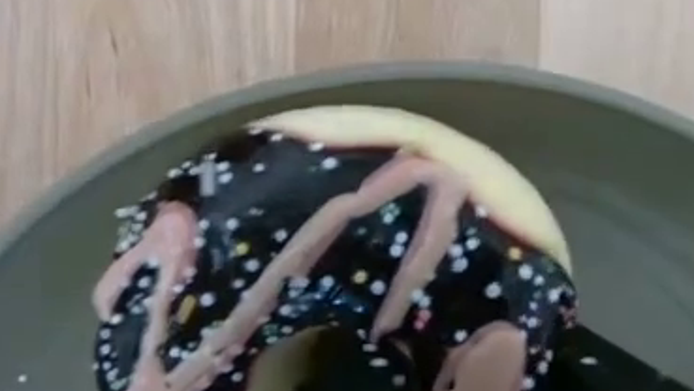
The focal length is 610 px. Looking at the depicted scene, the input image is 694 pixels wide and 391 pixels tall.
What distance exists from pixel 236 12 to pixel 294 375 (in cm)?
7.4

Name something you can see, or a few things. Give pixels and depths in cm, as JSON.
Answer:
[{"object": "brown-white donut", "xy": [311, 256], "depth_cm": 8.4}]

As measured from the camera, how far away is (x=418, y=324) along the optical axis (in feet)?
0.26

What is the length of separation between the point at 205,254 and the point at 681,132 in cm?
9.7

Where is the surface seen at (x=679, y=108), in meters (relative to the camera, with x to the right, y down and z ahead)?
(0.069, -0.018, 0.120)

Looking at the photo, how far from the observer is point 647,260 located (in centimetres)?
12.1

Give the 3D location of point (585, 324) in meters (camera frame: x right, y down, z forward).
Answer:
(0.049, 0.027, 0.121)

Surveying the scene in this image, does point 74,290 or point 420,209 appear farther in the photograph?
point 74,290

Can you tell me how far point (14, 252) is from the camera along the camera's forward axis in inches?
5.06

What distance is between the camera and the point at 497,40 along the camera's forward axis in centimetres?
12.2

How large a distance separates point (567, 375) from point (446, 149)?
3.4cm

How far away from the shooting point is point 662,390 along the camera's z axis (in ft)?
0.22

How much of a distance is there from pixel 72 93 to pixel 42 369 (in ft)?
0.18

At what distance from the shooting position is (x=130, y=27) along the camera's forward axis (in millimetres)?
126

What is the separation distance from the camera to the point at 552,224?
0.281ft

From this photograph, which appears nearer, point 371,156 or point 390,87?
point 371,156

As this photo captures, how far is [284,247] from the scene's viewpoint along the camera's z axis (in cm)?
8.5
